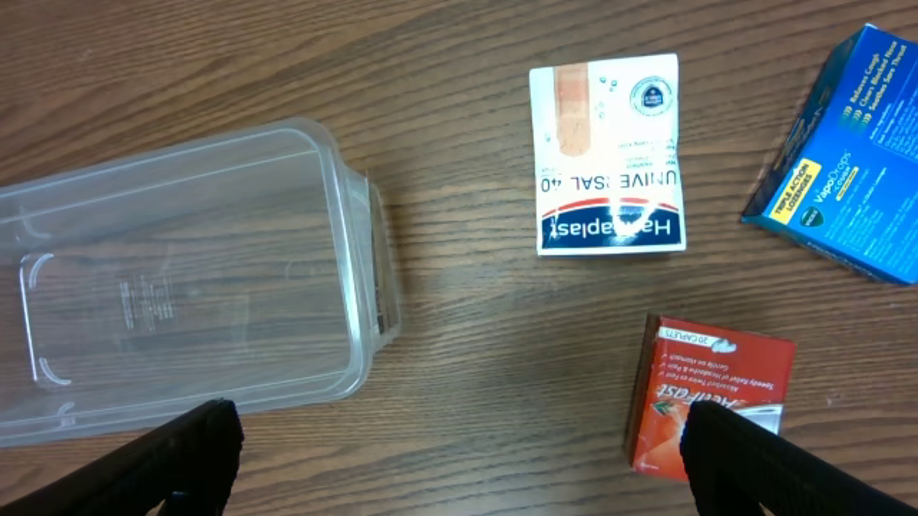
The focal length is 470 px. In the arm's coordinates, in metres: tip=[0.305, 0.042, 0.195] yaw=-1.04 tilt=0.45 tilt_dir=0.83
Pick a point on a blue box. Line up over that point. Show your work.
Blue box: at (836, 195)
Going straight down, the gripper lands at: (502, 311)
Error right in the picture ≈ 0.175 m
Error up in the picture ≈ 0.069 m
Picture right, in the arm's axes = (cos(yaw), sin(yaw)) = (cos(-1.04), sin(-1.04)) = (0.506, -0.862)
Picture up, in the arm's axes = (-sin(yaw), cos(yaw)) = (0.862, 0.506)
Move = error right · picture right + error up · picture up = 0.175 · (0.506, -0.862) + 0.069 · (0.862, 0.506) = (0.148, -0.116) m
Goal = tip + move = (0.305, 0.042) + (0.148, -0.116) = (0.453, -0.074) m
Distance to move = √(0.148² + (-0.116)²) = 0.188 m
Lined up to begin with (within 0.02 m)? 0.188 ≥ 0.02, so no
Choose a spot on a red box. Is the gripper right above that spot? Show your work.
Red box: at (706, 363)
Going straight down, the gripper lands at: (502, 311)
Error right in the picture ≈ 0.112 m
Error up in the picture ≈ -0.021 m
Picture right, in the arm's axes = (cos(yaw), sin(yaw)) = (cos(-1.04), sin(-1.04)) = (0.506, -0.862)
Picture up, in the arm's axes = (-sin(yaw), cos(yaw)) = (0.862, 0.506)
Move = error right · picture right + error up · picture up = 0.112 · (0.506, -0.862) + (-0.021) · (0.862, 0.506) = (0.039, -0.107) m
Goal = tip + move = (0.305, 0.042) + (0.039, -0.107) = (0.344, -0.065) m
Distance to move = √(0.039² + (-0.107)²) = 0.114 m
Lined up (within 0.02 m)? 0.114 ≥ 0.02, so no
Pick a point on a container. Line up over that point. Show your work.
Container: at (195, 257)
Going straight down, the gripper lands at: (502, 311)
Error right in the picture ≈ -0.222 m
Error up in the picture ≈ 0.033 m
Picture right, in the arm's axes = (cos(yaw), sin(yaw)) = (cos(-1.04), sin(-1.04)) = (0.506, -0.862)
Picture up, in the arm's axes = (-sin(yaw), cos(yaw)) = (0.862, 0.506)
Move = error right · picture right + error up · picture up = -0.222 · (0.506, -0.862) + 0.033 · (0.862, 0.506) = (-0.084, 0.208) m
Goal = tip + move = (0.305, 0.042) + (-0.084, 0.208) = (0.221, 0.250) m
Distance to move = √((-0.084)² + 0.208²) = 0.224 m
Lined up to begin with (within 0.02 m)? 0.224 ≥ 0.02, so no
